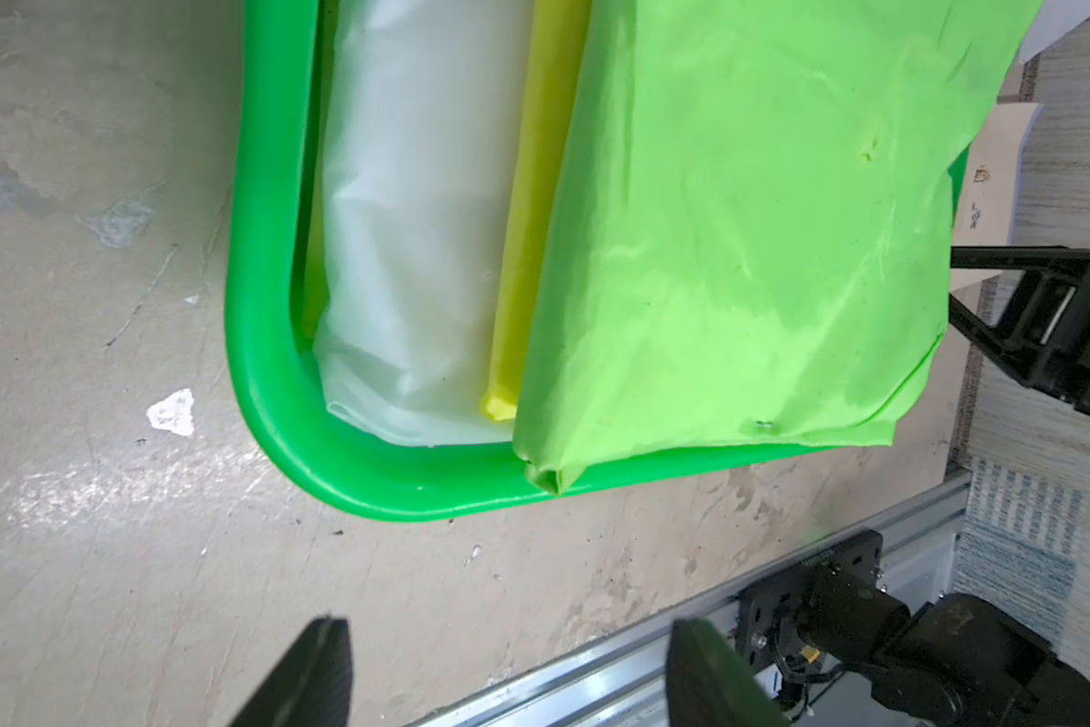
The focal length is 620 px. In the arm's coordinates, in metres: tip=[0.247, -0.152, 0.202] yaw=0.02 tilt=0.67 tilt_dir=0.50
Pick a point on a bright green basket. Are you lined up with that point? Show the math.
Bright green basket: pixel (362, 474)
Going straight down, the gripper lands at: (336, 454)
Gap right in the image ~ 0.007 m
Gap up in the image ~ -0.007 m
Image right, in the arm's axes = (cos(yaw), sin(yaw)) = (cos(0.02), sin(0.02)) = (1.000, 0.020)
Image up, in the arm's axes = (-sin(yaw), cos(yaw)) = (-0.020, 1.000)
Move = gap right * image right + gap up * image up = 0.007 * (1.000, 0.020) + (-0.007) * (-0.020, 1.000) = (0.007, -0.007) m
Target = tip + move = (0.247, -0.152) + (0.007, -0.007) = (0.254, -0.159) m
Length of the move = sqrt(0.007**2 + (-0.007)**2) = 0.010 m
Lined up (within 0.02 m)? 0.010 < 0.02, so yes
